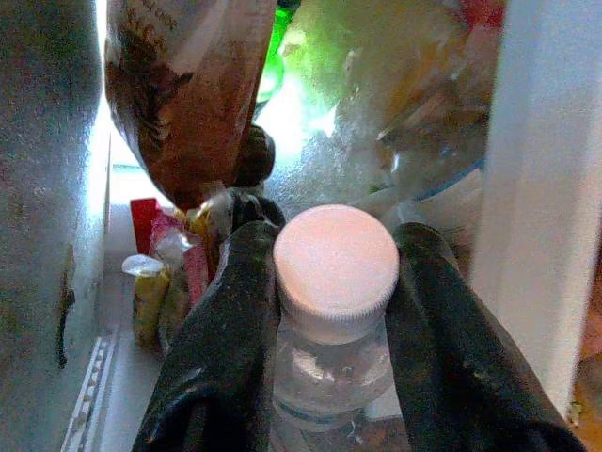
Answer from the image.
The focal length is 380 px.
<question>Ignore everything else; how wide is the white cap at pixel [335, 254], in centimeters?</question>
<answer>roughly 2.6 centimeters</answer>
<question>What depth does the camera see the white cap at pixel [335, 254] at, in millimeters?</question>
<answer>Its depth is about 85 millimeters.</answer>
